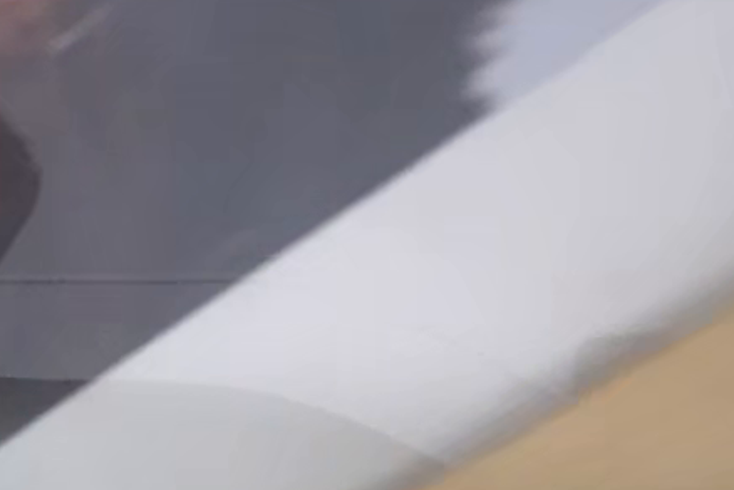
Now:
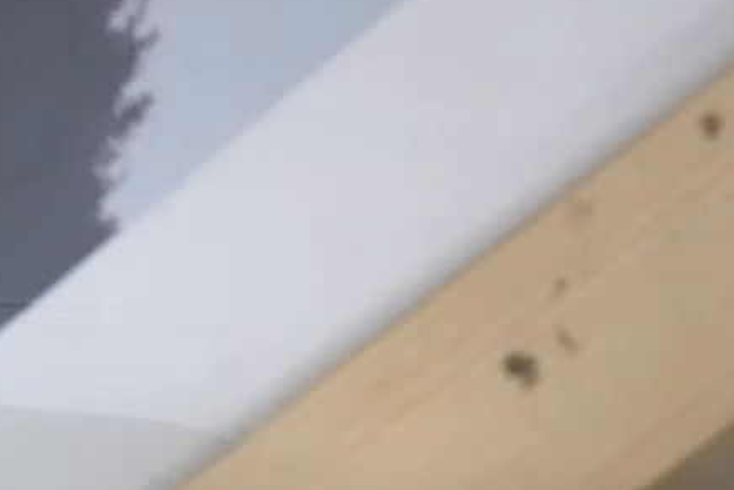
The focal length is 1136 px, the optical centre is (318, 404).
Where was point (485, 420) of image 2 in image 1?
moved
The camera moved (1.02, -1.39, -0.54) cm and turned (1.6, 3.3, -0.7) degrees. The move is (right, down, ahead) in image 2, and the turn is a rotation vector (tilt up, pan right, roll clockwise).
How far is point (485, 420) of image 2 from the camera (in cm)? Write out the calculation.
In image 1: it moved, so can't triangulate
Depth by eye ≈ 9.6 cm
